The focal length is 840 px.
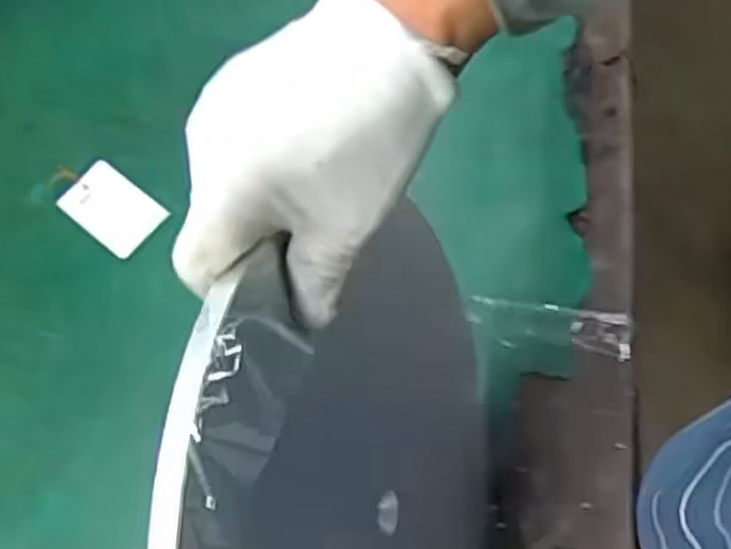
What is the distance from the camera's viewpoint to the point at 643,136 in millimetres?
1381

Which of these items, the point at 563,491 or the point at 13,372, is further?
the point at 13,372

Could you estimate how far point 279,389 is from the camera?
29.5cm

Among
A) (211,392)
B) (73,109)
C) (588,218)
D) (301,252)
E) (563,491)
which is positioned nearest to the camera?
(211,392)

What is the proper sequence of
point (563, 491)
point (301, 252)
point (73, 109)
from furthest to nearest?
point (73, 109)
point (563, 491)
point (301, 252)

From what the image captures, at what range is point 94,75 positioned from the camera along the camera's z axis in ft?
2.404

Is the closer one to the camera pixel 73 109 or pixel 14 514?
pixel 14 514

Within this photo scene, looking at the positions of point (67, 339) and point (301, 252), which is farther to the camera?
point (67, 339)

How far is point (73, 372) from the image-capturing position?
64.3 cm

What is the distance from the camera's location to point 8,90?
71.6 cm

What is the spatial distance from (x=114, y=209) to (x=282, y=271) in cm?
38.8

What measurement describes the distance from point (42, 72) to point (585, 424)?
539mm

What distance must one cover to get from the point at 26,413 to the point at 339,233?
16.27 inches

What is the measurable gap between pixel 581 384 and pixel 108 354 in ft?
1.168

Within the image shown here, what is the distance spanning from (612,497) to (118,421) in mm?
357

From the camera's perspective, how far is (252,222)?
0.306 meters

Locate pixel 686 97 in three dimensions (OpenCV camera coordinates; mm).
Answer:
(521, -288, 1375)

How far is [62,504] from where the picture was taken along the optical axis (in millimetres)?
595

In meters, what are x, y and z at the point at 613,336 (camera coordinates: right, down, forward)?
(0.175, 0.044, 0.596)

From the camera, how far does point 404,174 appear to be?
0.308m

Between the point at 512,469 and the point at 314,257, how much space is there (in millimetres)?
305

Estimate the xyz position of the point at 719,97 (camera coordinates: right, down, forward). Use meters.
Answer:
(0.581, -0.290, 1.386)

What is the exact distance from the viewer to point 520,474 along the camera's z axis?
0.572 meters
